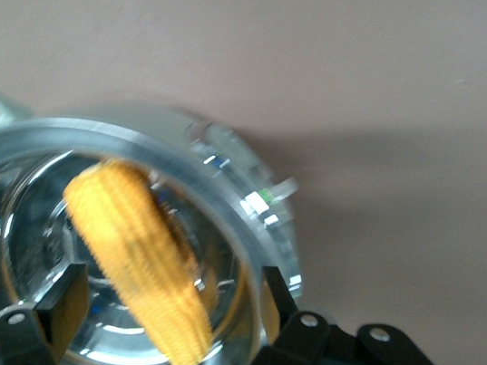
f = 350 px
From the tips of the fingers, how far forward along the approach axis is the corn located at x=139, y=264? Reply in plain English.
In the gripper's forward direction, the gap from the tips to the corn located at x=139, y=264 measures 2.2 inches.
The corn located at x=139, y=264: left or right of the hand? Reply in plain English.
With the gripper as reference, the corn located at x=139, y=264 sits to the left.
